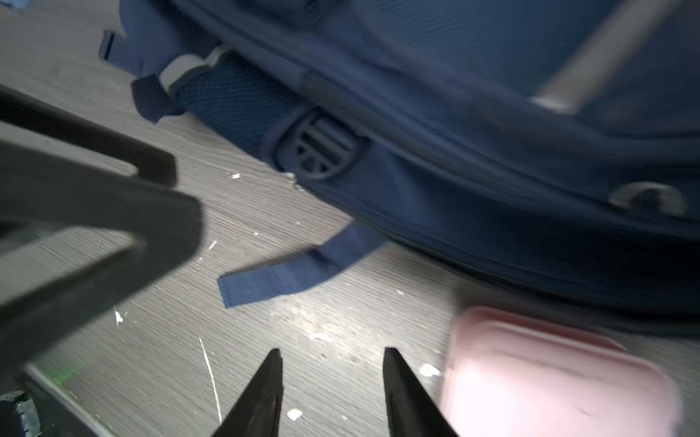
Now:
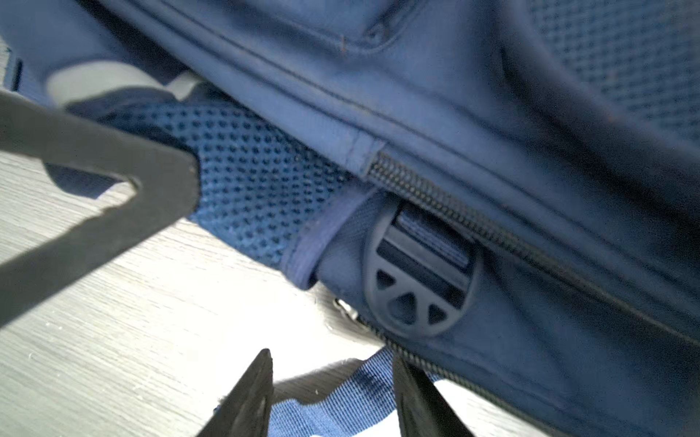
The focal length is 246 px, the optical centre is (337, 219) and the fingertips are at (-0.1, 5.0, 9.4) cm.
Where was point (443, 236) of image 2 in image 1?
[342, 134]
